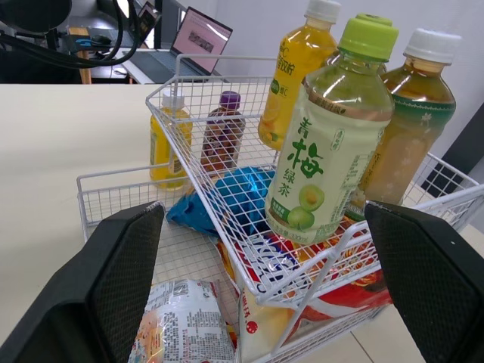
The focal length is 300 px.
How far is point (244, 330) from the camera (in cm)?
25.9
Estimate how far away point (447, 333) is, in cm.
6.3
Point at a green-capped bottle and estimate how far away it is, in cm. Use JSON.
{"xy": [343, 109], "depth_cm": 16.4}
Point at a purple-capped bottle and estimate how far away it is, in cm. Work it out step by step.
Position in the image: (224, 132)
Edges: (205, 128), (241, 136)
Apparent size = √((241 - 205)² + (136 - 128)²) = 37 px
Physical size ≈ 5.4 cm
Depth = focal length · physical size / apparent size = 300 · 5.4 / 37 = 43.8 cm
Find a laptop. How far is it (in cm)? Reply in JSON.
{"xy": [200, 35], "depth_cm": 120.9}
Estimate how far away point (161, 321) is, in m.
0.26
